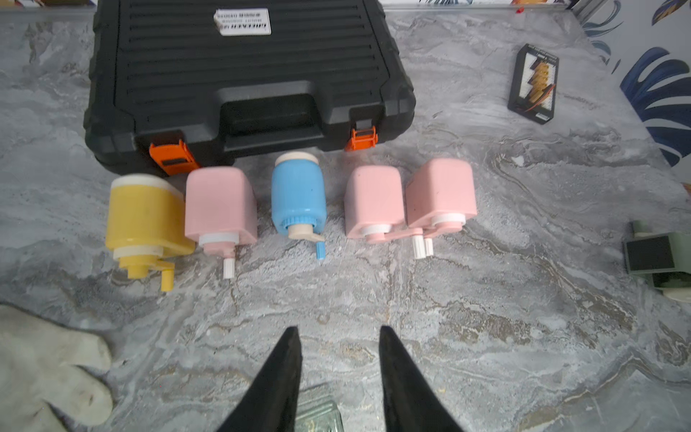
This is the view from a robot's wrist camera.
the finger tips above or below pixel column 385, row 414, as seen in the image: above
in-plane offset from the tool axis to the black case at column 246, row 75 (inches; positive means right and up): -4.2, 3.4
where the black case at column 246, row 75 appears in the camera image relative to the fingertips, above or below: above
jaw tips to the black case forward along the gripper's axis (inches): 9.6
